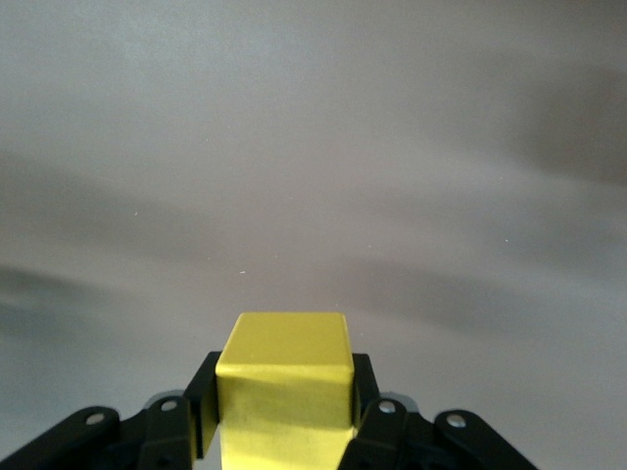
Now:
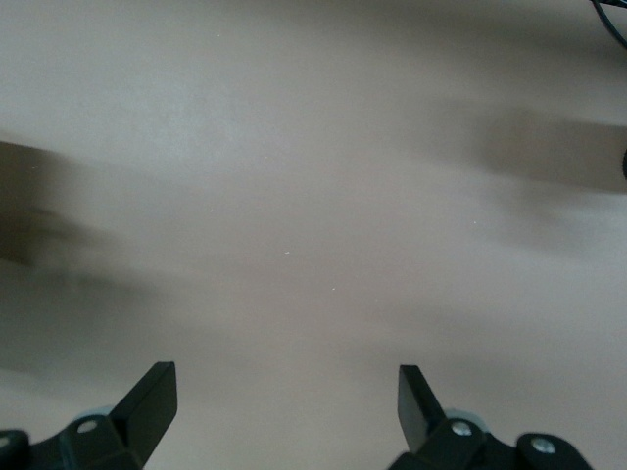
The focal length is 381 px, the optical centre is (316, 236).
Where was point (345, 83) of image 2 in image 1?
[325, 23]
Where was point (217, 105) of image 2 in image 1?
[129, 56]
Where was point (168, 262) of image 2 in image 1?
[87, 279]
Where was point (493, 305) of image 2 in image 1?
[516, 345]
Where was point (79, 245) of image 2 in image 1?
out of view
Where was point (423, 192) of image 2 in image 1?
[437, 197]
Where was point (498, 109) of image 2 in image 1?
[567, 71]
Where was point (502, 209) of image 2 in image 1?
[548, 223]
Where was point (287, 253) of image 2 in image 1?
[243, 272]
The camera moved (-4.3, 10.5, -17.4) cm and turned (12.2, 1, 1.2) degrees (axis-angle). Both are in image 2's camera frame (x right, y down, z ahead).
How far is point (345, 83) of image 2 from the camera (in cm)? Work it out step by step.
Match in image 1: (325, 23)
Lens distortion: small
Corrected for the turn = (325, 23) rotated by (-12.2, -1, -1.2) degrees = (315, 119)
Disparity in y = 119 − 83 = 36 px
Pixels from centre = 119 − 236 = -117 px
Depth = (focal length × move down − pixels from centre × move ahead) / disparity = (381 × 10.5 − (-117) × (-17.4)) / 36 = (4000.5 − 2035.8) / 36 = 1964.7 / 36 = 54.6 cm
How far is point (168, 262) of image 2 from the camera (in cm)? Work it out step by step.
Match in image 1: (87, 279)
Lens distortion: small
Corrected for the turn = (87, 279) rotated by (-12.2, -1, -1.2) degrees = (68, 371)
Disparity in y = 371 − 262 = 109 px
Pixels from centre = 371 − 236 = 135 px
Depth = (focal length × move down − pixels from centre × move ahead) / disparity = (381 × 10.5 − 135 × (-17.4)) / 109 = (4000.5 − (-2349)) / 109 = 6349.5 / 109 = 58.3 cm
